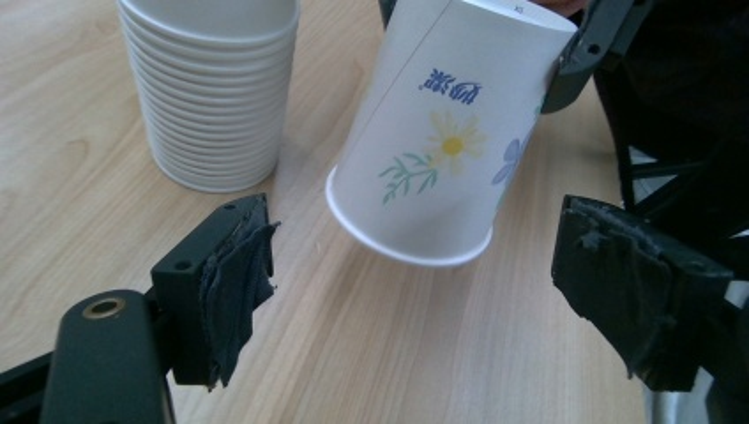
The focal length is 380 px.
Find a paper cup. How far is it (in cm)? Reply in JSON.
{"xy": [419, 179], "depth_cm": 12.3}
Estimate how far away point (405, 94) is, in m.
0.114
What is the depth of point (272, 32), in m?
0.153
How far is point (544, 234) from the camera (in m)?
0.272
